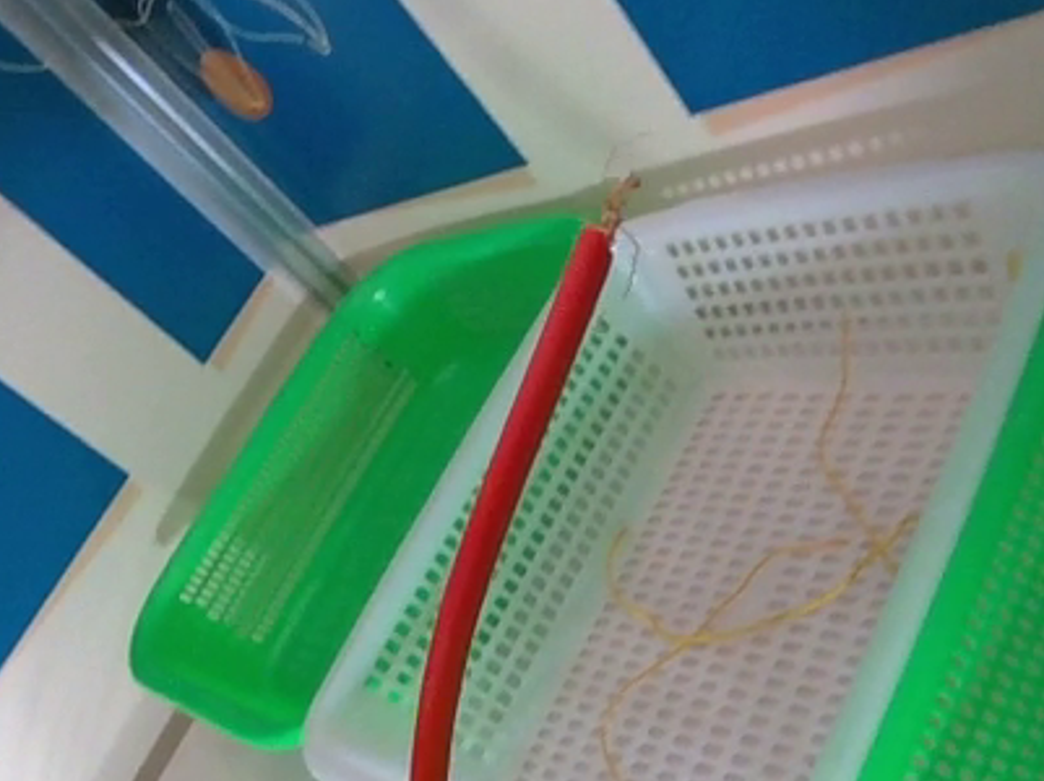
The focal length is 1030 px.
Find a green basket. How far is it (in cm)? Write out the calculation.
Position in the image: (259, 594)
Opposite edges: (197, 715), (469, 235)
Size in the image = √((469 - 197)² + (715 - 235)²) = 552 px
Physical size ≈ 37.2 cm
Depth = focal length · physical size / size in the image = 1030 · 37.2 / 552 = 69.4 cm
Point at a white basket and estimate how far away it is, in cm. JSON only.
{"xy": [706, 378], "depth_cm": 59.7}
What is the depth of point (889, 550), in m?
0.456
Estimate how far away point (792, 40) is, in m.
0.483
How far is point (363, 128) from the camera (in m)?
0.703
